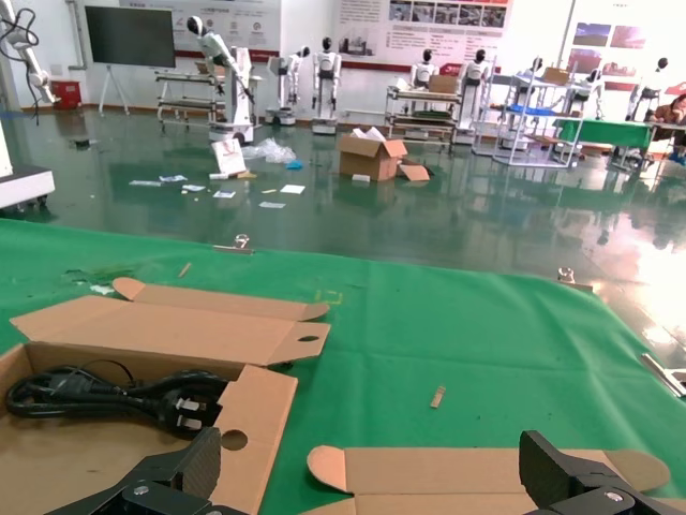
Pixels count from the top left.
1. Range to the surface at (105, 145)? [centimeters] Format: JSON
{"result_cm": 449.5}
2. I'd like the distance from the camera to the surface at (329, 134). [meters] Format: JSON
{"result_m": 5.814}
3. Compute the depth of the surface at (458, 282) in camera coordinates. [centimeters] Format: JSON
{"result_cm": 69.0}
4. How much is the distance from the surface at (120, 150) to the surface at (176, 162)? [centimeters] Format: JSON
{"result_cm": 74.8}
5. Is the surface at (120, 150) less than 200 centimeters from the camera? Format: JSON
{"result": false}
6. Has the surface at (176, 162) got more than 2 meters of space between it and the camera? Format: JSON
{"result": true}
